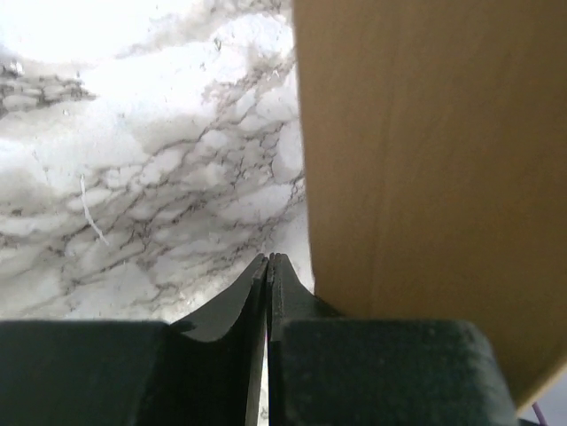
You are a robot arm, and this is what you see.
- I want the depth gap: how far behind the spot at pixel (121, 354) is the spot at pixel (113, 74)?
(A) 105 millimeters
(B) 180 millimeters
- (B)
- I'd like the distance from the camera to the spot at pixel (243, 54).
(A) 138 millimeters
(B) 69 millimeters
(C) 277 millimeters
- (C)
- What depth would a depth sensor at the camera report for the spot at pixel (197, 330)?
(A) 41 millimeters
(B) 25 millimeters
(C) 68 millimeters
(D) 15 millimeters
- (C)
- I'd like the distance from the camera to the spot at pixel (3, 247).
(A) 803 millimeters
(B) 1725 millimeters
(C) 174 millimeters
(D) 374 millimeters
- (C)
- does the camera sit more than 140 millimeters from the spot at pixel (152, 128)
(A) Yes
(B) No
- (A)
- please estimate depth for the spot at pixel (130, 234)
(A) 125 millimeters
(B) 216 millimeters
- (B)
